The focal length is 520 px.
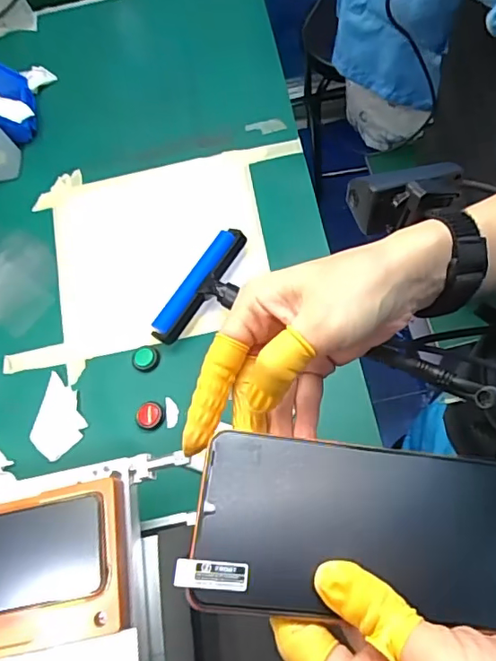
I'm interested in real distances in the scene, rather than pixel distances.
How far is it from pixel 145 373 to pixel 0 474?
18.3 cm

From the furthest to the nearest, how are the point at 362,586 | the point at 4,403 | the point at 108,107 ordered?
the point at 108,107 → the point at 4,403 → the point at 362,586

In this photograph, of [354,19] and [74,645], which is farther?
[354,19]

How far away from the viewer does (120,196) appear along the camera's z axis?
72.3 cm

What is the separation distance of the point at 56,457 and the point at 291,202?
0.43 m

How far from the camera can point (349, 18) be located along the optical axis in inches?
26.42

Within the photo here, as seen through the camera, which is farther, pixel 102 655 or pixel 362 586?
pixel 102 655

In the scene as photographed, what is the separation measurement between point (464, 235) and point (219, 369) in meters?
0.15

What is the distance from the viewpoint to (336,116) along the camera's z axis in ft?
4.78

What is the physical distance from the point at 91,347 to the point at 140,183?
0.789 ft

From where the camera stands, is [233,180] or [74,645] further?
[233,180]

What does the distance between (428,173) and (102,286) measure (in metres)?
0.48

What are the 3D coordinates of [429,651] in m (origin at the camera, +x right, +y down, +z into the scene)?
(0.066, 0.115, 0.189)

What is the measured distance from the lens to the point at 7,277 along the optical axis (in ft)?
2.29

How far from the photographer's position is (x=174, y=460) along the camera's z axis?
18.54 inches

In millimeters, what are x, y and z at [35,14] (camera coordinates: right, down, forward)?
(-339, -512, 840)

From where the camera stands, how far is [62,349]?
649mm

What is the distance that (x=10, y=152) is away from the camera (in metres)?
0.73

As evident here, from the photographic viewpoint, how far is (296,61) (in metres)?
1.39

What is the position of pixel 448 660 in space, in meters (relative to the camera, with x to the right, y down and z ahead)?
(0.072, 0.116, 0.185)

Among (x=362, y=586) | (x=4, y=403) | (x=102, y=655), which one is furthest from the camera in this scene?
(x=4, y=403)

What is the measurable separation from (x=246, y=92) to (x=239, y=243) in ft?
0.89

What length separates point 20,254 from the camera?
0.70 m
